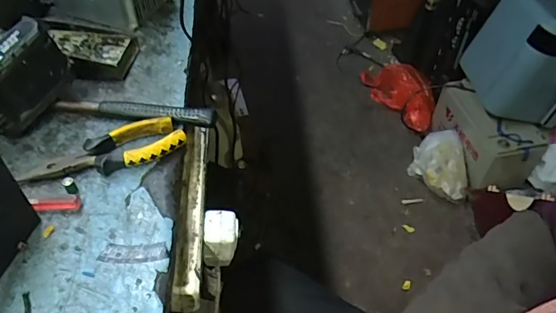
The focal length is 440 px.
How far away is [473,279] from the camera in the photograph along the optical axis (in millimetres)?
351

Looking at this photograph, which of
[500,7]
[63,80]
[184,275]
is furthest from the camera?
[500,7]

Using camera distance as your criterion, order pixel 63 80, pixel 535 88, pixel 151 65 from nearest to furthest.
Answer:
1. pixel 63 80
2. pixel 151 65
3. pixel 535 88

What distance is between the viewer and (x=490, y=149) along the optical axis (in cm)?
131.2

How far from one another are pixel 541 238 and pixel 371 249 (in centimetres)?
96.0

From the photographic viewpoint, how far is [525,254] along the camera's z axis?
35.1cm

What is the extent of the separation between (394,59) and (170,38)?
4.721 feet

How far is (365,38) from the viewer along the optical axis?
2.030 m

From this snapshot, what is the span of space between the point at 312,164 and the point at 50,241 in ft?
3.833

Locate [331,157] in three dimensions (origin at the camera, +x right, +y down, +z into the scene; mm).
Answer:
(184, 5, 1516)

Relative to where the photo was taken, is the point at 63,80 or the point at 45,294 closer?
the point at 45,294

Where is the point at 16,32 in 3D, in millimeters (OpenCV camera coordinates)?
(-253, -120, 424)

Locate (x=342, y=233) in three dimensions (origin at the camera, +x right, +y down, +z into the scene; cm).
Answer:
(19.6, 23.4, 133.0)

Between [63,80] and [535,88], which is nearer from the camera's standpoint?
[63,80]

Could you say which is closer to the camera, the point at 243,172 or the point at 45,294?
the point at 45,294

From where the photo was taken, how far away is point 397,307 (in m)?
1.189

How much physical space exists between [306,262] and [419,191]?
454 mm

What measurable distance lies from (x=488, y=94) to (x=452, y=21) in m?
0.424

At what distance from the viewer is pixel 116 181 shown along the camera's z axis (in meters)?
0.427

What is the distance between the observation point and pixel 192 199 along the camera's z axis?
0.452 metres

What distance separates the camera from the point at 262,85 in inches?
66.49

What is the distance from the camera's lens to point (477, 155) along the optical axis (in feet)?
4.494

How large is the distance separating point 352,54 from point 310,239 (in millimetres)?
979
